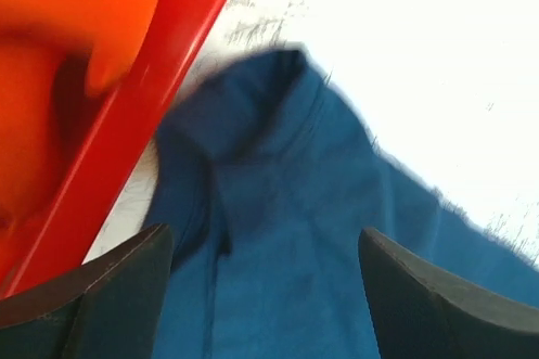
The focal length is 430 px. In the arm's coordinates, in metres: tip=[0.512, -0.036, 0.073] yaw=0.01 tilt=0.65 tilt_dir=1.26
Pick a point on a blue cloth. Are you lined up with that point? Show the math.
Blue cloth: at (276, 179)
Where the gripper would land if it went straight down: (237, 195)
Error right in the image ≈ 0.018 m
Error up in the image ≈ 0.007 m
Image right, in the arm's axes = (cos(yaw), sin(yaw)) = (cos(0.01), sin(0.01)) = (1.000, 0.010)
Image up, in the arm's axes = (-sin(yaw), cos(yaw)) = (-0.010, 1.000)
Move = error right * image right + error up * image up = 0.018 * (1.000, 0.010) + 0.007 * (-0.010, 1.000) = (0.018, 0.007) m
New position = tip + move = (0.512, -0.036) + (0.018, 0.007) = (0.530, -0.029) m
Distance to move = sqrt(0.018^2 + 0.007^2) = 0.019 m
Lined up (within 0.02 m)? 0.019 < 0.02, so yes
